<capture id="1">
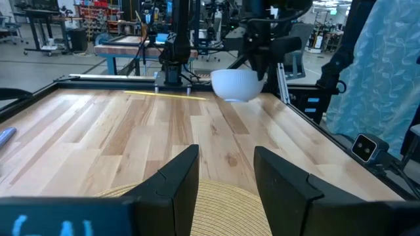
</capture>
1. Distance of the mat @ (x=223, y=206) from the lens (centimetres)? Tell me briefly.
30.3 centimetres from the camera.
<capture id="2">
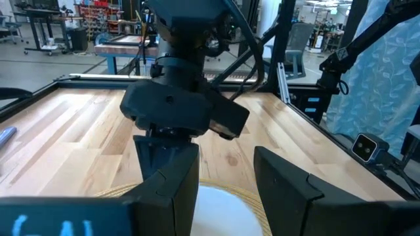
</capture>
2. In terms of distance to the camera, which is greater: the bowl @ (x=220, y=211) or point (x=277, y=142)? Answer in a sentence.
That's point (x=277, y=142).
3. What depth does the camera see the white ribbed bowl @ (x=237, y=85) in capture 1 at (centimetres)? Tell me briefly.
About 51.6 centimetres.
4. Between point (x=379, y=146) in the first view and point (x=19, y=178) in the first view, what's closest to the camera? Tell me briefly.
Point (x=19, y=178) in the first view.
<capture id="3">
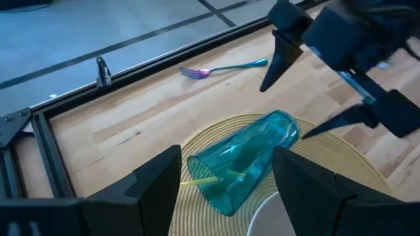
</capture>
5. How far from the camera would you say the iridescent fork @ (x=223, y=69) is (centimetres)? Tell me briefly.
Somewhere near 47.4 centimetres.
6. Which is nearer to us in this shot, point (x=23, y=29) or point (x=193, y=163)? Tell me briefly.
Going with point (x=193, y=163).
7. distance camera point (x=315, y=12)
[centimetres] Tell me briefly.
Estimated at 63.6 centimetres.
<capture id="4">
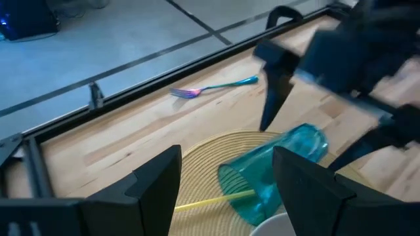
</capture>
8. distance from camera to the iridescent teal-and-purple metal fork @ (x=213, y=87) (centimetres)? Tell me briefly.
48.1 centimetres.
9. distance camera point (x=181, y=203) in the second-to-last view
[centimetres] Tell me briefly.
Depth: 30.9 centimetres.
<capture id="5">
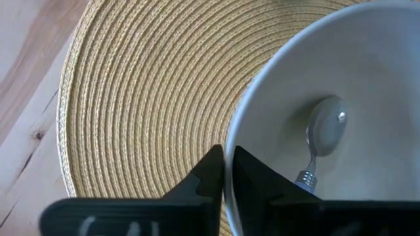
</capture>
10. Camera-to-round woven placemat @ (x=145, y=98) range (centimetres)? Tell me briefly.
Depth: 15.8 centimetres.
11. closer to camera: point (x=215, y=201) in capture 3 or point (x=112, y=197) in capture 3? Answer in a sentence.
Point (x=112, y=197) in capture 3 is closer.
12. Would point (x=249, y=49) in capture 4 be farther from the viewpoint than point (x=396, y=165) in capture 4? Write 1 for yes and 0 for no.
1
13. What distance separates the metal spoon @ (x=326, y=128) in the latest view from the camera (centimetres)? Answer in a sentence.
The metal spoon @ (x=326, y=128) in the latest view sits about 15.0 centimetres away.
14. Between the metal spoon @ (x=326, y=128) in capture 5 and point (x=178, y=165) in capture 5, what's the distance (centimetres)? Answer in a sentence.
The distance is about 11.4 centimetres.
